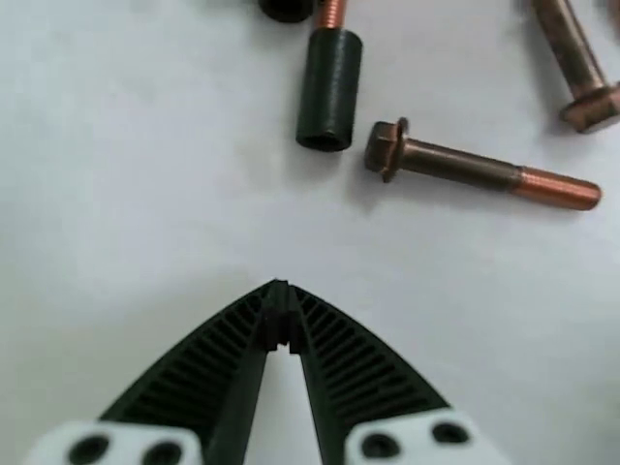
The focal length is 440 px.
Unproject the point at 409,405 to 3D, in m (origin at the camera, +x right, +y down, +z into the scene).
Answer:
(0.019, 0.033, 0.083)

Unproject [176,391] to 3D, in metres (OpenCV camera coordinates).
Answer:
(-0.027, 0.032, 0.087)

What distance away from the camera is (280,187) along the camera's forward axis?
0.15 m

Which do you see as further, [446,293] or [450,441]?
[446,293]

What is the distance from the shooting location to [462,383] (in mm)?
137

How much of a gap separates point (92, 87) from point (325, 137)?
83 mm

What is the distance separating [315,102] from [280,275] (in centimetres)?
5.6

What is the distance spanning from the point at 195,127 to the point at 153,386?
3.59 inches

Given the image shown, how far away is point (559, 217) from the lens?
14.5 centimetres

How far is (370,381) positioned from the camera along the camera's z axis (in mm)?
90

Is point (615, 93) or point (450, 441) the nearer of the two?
point (450, 441)

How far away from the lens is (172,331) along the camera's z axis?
0.14 m

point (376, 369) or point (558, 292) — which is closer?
point (376, 369)

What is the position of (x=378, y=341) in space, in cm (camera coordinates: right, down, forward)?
(1.6, 2.5, 10.0)

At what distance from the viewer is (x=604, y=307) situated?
14.0 centimetres

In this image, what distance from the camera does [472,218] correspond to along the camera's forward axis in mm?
145

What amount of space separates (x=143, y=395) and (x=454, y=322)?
9.6 centimetres

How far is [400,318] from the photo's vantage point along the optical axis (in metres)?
0.14

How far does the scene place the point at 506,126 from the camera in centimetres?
14.9

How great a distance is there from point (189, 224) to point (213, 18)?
0.07 m

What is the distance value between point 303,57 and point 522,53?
0.250 feet
